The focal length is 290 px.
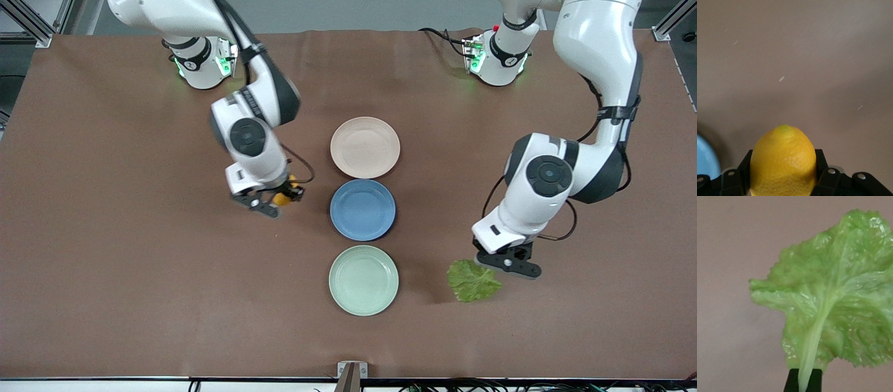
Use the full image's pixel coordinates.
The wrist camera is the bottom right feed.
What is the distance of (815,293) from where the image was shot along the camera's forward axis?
170 mm

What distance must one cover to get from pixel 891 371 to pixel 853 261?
196mm

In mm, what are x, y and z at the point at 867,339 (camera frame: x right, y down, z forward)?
(40, 25, 161)

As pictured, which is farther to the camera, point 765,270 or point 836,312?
point 765,270

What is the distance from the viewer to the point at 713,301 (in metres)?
0.370

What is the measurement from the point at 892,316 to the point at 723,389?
10.80 inches

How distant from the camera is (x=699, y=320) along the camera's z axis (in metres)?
0.375

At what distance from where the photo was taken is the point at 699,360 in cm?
37.5

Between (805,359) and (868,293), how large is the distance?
0.162 ft

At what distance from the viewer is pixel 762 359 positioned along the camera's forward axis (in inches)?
13.95

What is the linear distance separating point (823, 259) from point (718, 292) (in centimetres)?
22.2

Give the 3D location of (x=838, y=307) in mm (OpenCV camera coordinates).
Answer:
(25, 7, 164)

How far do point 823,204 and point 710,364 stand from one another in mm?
237

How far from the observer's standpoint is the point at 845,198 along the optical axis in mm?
330

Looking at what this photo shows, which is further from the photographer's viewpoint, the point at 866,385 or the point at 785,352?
the point at 866,385

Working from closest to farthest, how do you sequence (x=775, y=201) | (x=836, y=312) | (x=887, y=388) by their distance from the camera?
(x=836, y=312), (x=887, y=388), (x=775, y=201)

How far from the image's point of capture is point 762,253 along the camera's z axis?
35.5 centimetres

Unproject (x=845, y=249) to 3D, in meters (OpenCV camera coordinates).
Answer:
(0.030, -0.027, 0.173)

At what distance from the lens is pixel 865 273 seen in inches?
6.52

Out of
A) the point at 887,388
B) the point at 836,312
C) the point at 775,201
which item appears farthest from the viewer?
the point at 775,201

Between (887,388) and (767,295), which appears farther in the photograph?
(887,388)

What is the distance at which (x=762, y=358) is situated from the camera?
355 millimetres

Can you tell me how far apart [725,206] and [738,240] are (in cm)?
4.7
